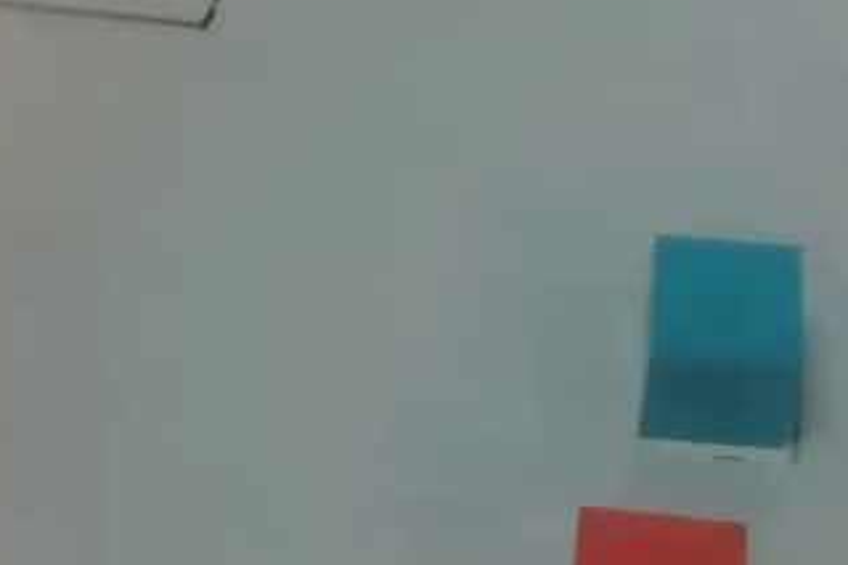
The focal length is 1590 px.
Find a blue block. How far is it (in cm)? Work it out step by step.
Location: (724, 372)
Edges: (720, 443), (735, 242)
Size in pixels = sqrt((735 - 720)^2 + (443 - 242)^2) = 202 px
Real size ≈ 5.3 cm
Distance from the camera = focal length * real size / size in pixels = 1590 * 5.3 / 202 = 41.7 cm
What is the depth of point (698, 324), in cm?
40.3
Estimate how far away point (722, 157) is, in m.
0.492
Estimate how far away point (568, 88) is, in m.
0.511
